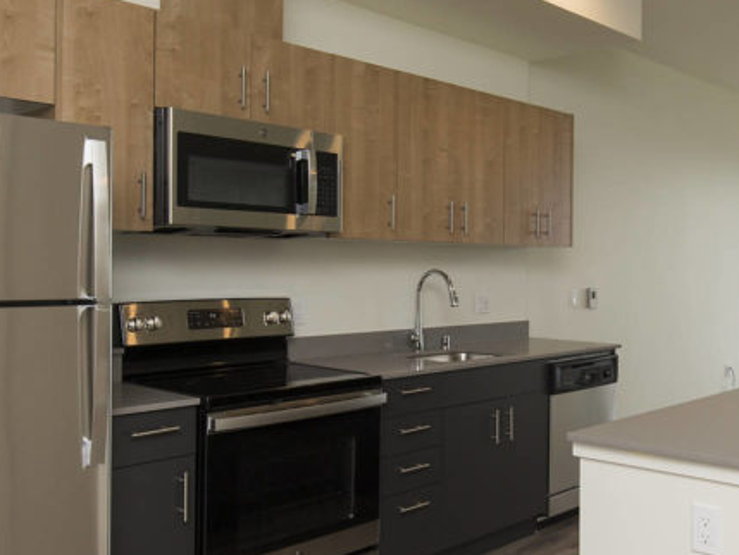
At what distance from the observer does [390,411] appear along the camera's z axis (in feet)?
11.2

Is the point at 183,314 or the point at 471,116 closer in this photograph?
the point at 183,314

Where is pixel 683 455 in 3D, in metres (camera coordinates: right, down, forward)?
(0.71, 0.40, 1.88)

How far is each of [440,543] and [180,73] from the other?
6.84ft

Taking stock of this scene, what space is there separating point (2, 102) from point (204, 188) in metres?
0.64

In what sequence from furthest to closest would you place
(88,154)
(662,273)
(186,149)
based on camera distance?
(662,273) > (186,149) > (88,154)

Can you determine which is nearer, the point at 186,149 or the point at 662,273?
the point at 186,149

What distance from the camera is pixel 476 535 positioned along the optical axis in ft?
12.4

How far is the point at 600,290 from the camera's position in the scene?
5.55 metres

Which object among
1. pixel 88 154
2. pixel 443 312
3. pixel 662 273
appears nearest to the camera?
pixel 88 154

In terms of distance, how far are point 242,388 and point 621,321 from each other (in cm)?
348

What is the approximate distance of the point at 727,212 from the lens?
7.07 meters

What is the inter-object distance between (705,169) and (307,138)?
439 cm

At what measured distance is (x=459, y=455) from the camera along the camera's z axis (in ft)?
12.1

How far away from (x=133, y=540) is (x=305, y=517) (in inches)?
25.3

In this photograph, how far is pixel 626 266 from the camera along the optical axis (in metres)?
5.80

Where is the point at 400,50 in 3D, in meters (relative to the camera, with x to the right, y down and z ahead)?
(0.17, -1.07, 4.31)

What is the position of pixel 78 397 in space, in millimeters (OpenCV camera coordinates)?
(-749, 320, 2361)

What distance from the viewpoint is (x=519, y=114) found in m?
4.51

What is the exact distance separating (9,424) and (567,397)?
2783mm

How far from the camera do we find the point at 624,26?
14.3 feet

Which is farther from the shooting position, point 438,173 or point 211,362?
point 438,173

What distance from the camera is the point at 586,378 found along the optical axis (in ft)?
14.5
